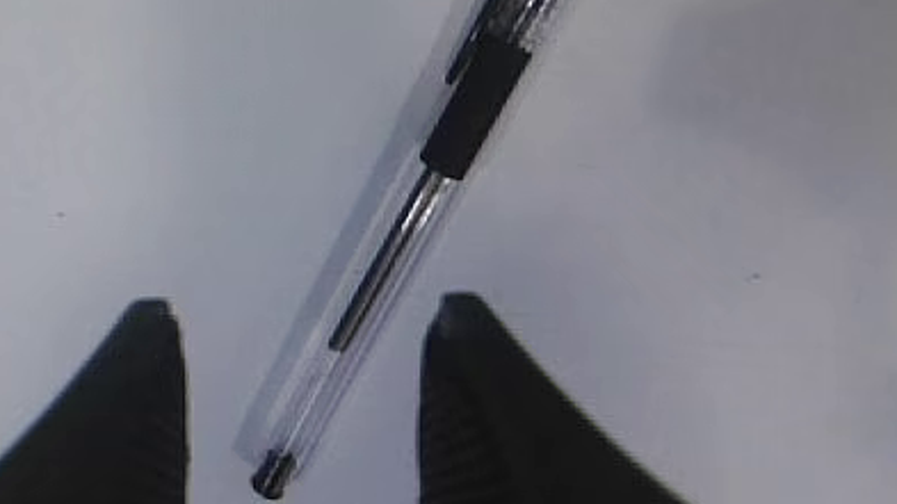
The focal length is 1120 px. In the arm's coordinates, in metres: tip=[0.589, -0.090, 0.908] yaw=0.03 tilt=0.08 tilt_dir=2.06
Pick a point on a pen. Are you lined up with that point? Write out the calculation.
Pen: pixel (510, 26)
Where the gripper would land: (306, 27)
Offset right in the picture ≈ 0.040 m
Offset up in the picture ≈ 0.003 m
Picture right, in the arm's axes = (cos(yaw), sin(yaw)) = (cos(0.03), sin(0.03)) = (1.000, 0.030)
Picture up, in the arm's axes = (-sin(yaw), cos(yaw)) = (-0.030, 1.000)
Move = offset right * picture right + offset up * picture up = 0.040 * (1.000, 0.030) + 0.003 * (-0.030, 1.000) = (0.040, 0.004) m
Goal = tip + move = (0.589, -0.090) + (0.040, 0.004) = (0.629, -0.086) m
Distance to move = sqrt(0.040^2 + 0.004^2) = 0.040 m
Lined up (within 0.02 m)? 0.040 >= 0.02, so no
